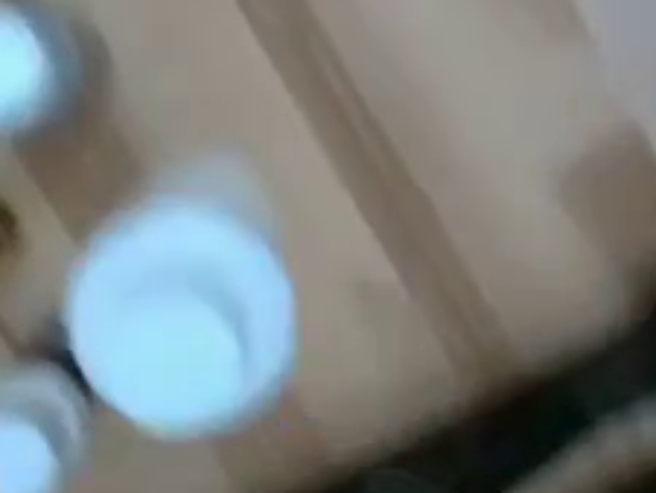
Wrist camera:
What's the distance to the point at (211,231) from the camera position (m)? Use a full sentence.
Relative to the camera, the point at (211,231) sits at a depth of 0.199 metres.
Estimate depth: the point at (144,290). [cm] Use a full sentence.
Seen from the camera, the point at (144,290) lies at a depth of 18.4 centimetres.
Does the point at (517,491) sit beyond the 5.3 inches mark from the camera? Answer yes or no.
yes
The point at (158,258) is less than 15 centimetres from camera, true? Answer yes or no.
no
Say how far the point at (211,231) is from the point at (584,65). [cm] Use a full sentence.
The vector from the point at (211,231) to the point at (584,65) has a length of 17.8 centimetres.
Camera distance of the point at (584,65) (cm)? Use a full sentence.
Measured from the camera, the point at (584,65) is 33.6 centimetres away.
